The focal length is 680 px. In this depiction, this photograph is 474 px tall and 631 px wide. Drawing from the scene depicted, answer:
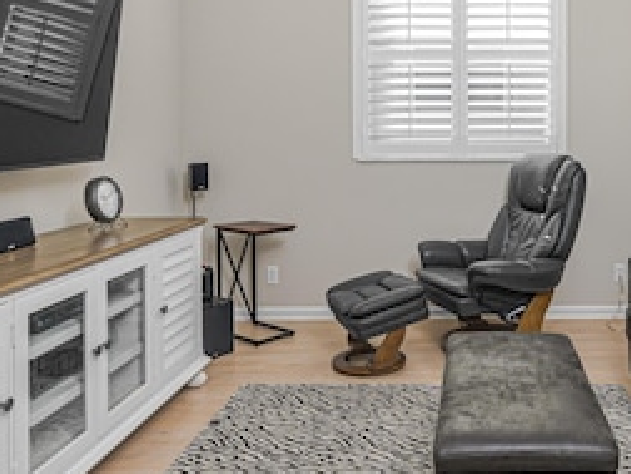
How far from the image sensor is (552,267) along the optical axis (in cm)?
354

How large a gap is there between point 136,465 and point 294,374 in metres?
1.02

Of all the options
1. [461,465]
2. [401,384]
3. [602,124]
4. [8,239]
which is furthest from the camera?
[602,124]

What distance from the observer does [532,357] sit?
2.37 meters

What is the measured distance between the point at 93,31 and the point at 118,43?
51 centimetres

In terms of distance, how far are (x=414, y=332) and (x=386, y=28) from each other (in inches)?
78.4

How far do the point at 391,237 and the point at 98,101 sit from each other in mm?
2062

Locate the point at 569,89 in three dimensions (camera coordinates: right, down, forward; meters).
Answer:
(1.70, -0.98, 4.24)

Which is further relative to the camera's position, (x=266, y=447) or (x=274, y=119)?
(x=274, y=119)

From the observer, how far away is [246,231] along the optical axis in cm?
428

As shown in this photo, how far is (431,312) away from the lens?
4.63 metres

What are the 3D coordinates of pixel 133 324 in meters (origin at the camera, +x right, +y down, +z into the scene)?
(-0.73, 0.34, 3.20)

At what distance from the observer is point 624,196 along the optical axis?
14.0 feet

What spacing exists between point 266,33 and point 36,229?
2026 mm

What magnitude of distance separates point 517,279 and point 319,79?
77.4 inches

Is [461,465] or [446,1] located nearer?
[461,465]

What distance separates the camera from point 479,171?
4452mm

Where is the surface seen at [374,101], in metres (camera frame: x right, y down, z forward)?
(0.42, -0.92, 4.53)

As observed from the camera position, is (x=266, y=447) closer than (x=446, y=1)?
Yes

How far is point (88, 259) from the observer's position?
2725 mm

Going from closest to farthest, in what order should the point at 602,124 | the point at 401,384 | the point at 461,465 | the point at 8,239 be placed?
the point at 461,465 < the point at 8,239 < the point at 401,384 < the point at 602,124

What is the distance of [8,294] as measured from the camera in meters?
2.32

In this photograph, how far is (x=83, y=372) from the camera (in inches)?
110
